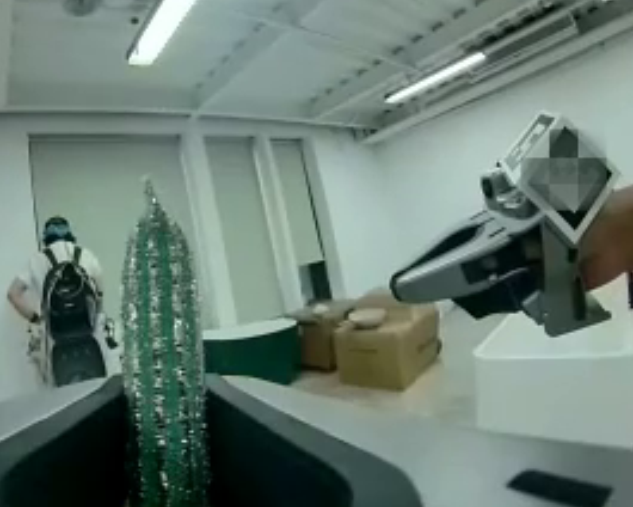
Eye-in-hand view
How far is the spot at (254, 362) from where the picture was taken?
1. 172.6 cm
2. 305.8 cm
2
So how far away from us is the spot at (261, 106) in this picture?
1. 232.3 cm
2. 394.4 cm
2
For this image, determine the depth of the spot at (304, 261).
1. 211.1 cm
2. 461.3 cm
2
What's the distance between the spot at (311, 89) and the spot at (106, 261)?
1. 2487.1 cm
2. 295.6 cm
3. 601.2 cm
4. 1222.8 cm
2
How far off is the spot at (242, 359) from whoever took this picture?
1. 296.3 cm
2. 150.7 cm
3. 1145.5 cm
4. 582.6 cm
1
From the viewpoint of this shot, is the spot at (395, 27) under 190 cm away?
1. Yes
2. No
2
